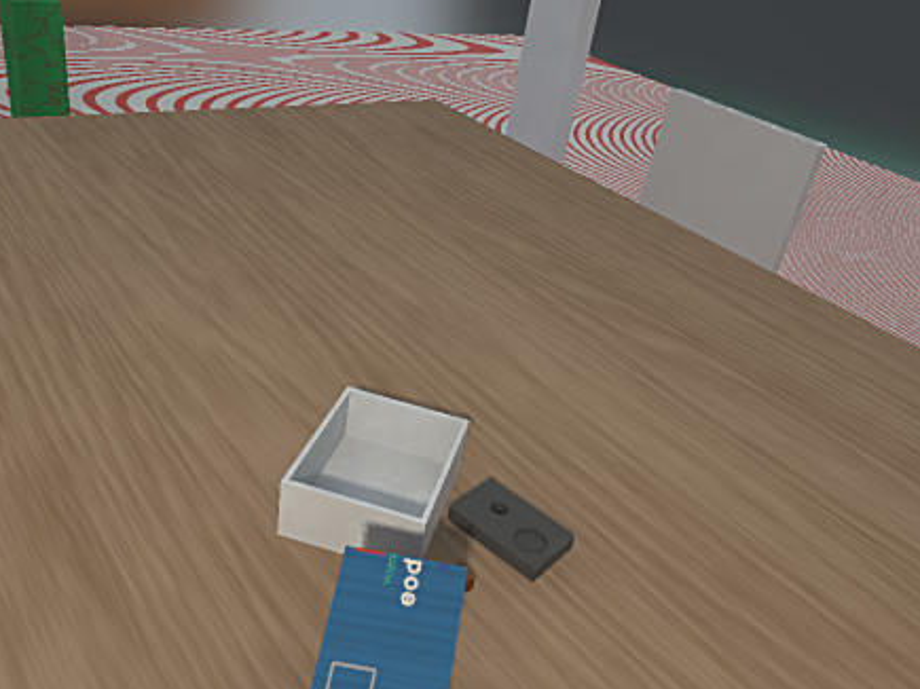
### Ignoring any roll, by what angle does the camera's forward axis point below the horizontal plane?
31°

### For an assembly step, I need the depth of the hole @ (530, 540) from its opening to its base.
0.2in

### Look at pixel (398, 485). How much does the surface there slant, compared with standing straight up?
90°

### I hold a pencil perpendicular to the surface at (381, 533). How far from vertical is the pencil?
90°

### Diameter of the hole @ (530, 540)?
0.8in

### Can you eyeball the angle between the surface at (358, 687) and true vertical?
65°

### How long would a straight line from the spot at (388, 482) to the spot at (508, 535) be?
3.5in

